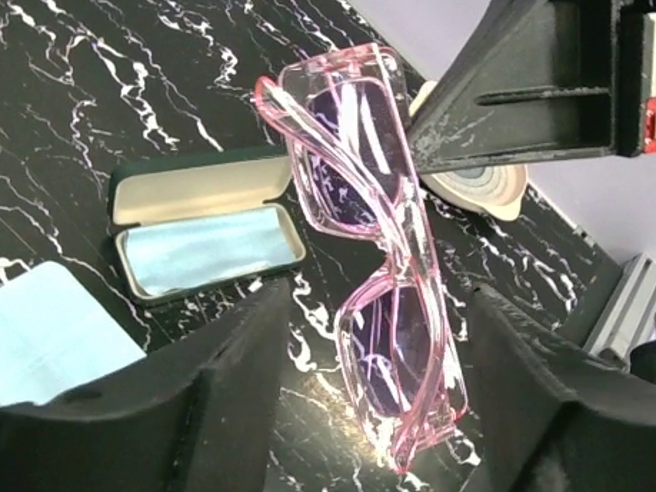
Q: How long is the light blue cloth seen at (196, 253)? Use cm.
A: 14.4 centimeters.
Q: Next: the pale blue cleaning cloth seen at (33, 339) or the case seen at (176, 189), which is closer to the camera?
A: The pale blue cleaning cloth.
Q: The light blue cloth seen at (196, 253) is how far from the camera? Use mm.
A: 486 millimeters.
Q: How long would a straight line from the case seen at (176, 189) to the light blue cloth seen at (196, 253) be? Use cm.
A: 6.0 centimeters.
